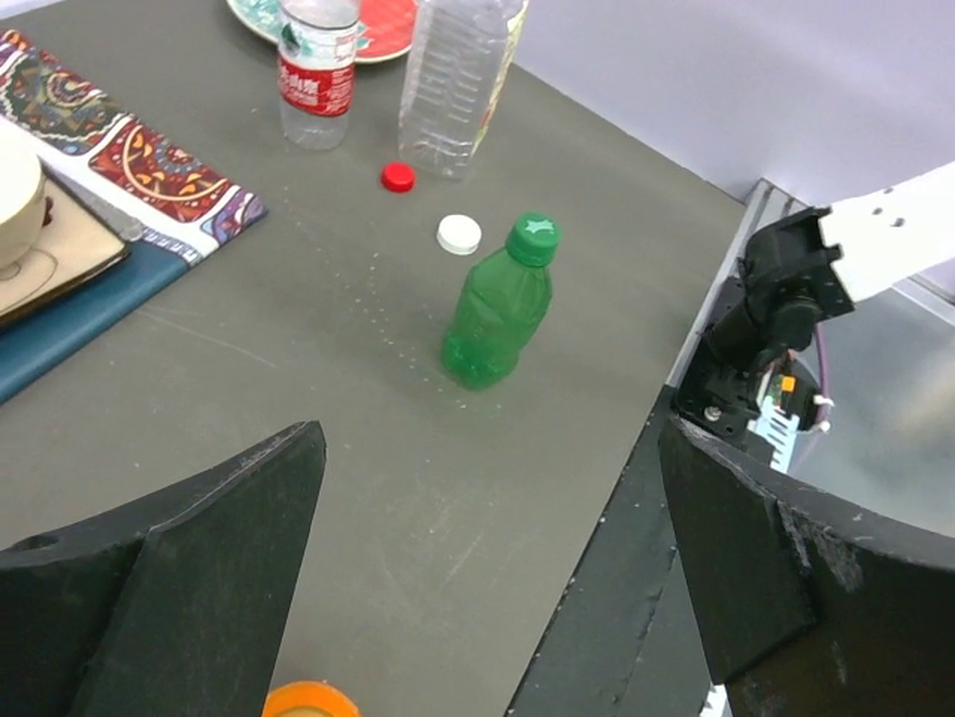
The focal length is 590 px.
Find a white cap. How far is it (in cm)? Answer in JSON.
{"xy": [458, 232], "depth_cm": 54.4}
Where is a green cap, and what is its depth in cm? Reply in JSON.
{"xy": [534, 235], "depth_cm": 34.9}
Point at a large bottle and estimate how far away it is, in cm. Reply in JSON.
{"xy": [466, 38], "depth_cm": 47.9}
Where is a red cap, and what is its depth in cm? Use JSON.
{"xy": [396, 175], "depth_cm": 56.0}
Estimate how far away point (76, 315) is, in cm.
40.3
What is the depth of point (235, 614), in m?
0.101
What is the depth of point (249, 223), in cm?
48.9
